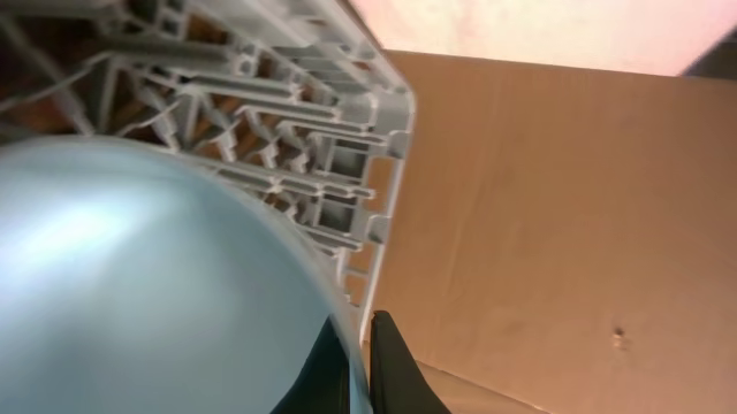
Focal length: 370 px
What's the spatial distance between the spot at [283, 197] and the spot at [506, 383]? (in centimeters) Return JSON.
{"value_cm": 35.0}
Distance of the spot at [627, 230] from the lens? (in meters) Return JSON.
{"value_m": 0.414}
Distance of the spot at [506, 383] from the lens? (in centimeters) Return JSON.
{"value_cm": 45.3}
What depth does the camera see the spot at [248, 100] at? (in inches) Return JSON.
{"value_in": 11.1}
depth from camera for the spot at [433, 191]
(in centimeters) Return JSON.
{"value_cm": 49.7}
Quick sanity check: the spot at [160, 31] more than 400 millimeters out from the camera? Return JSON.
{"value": false}
